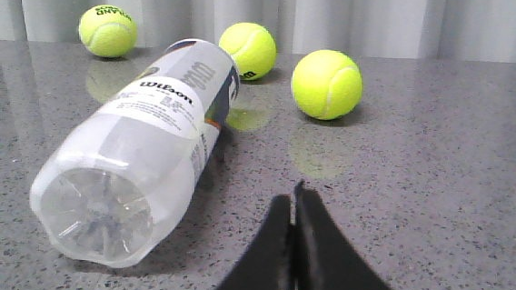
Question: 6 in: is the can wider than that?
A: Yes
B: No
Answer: B

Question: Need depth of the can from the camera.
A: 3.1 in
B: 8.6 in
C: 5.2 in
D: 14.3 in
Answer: B

